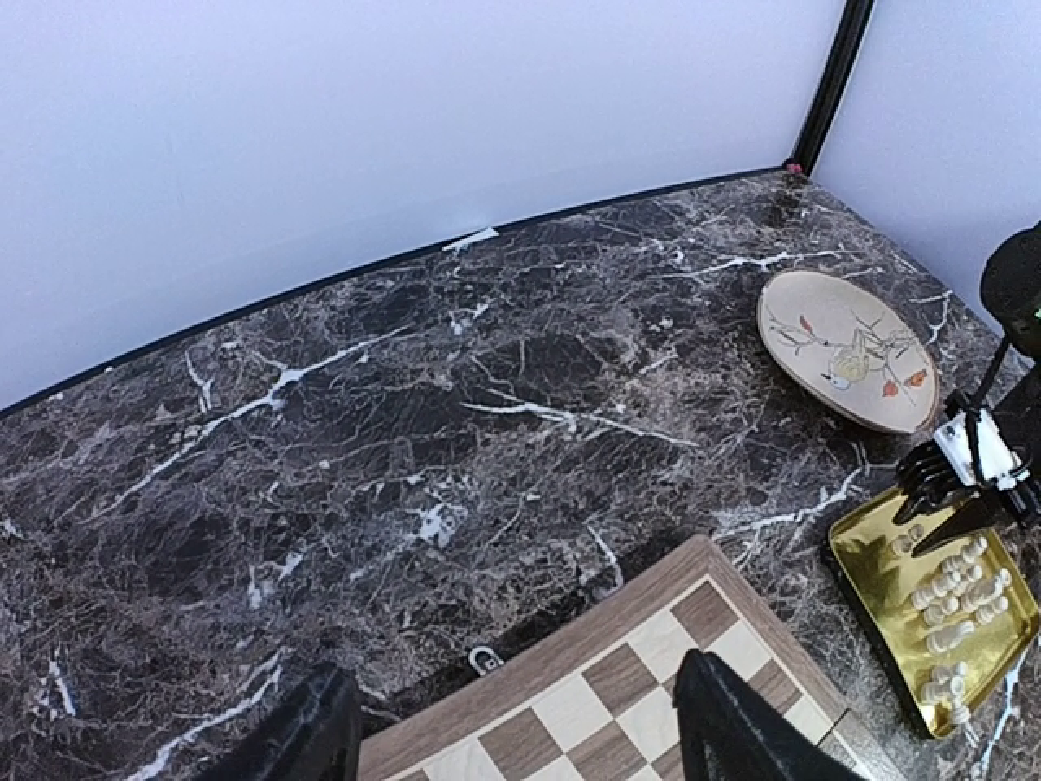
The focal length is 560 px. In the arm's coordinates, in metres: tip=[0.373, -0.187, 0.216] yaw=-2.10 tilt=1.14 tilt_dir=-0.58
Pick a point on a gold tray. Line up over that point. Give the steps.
Gold tray: at (884, 578)
Where the gripper would land: (484, 755)
Gap right in the picture: about 0.277 m
Gap up in the picture: about 0.088 m
Picture right, in the arm's axes = (cos(yaw), sin(yaw)) = (cos(-2.10), sin(-2.10)) = (-0.505, -0.863)
Picture up, in the arm's axes = (-sin(yaw), cos(yaw)) = (0.863, -0.505)
Move = gap right * picture right + gap up * picture up = 0.277 * (-0.505, -0.863) + 0.088 * (0.863, -0.505) = (-0.064, -0.283) m
Target = tip + move = (0.373, -0.187) + (-0.064, -0.283) = (0.309, -0.470) m
Distance to move = sqrt((-0.064)^2 + (-0.283)^2) = 0.290 m
Lined up before moving (within 0.02 m)? 0.290 >= 0.02, so no
